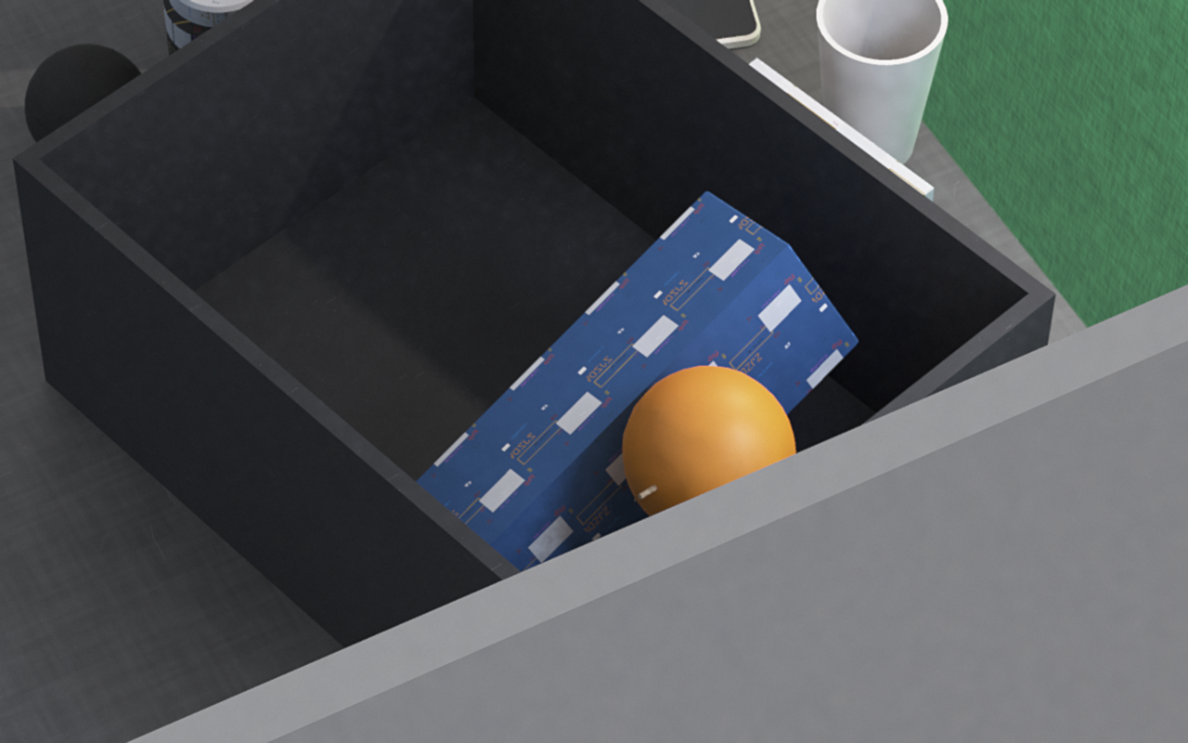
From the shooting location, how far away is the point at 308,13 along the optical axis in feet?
6.646

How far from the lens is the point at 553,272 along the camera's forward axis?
211.1 centimetres

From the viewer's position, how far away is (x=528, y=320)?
6.859 feet

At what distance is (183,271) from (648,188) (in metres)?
0.244

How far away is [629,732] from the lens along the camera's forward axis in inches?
52.44

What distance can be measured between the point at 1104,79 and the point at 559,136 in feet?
1.844

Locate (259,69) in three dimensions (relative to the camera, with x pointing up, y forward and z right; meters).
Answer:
(0.151, 2.023, -0.167)

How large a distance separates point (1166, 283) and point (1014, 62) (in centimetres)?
19.0

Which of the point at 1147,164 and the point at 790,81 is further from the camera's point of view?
the point at 1147,164

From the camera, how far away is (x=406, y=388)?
2061 millimetres

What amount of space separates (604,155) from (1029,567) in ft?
2.509

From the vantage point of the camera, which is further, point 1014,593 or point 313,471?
point 313,471

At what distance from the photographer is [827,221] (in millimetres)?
1987

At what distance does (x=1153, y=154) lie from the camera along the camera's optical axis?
8.398 ft

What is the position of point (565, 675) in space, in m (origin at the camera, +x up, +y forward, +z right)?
(-0.097, 1.286, -0.009)

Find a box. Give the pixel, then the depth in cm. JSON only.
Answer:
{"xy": [599, 371], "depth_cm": 189.3}

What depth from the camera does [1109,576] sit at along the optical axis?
1421 millimetres

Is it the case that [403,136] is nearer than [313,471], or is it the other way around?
[313,471]
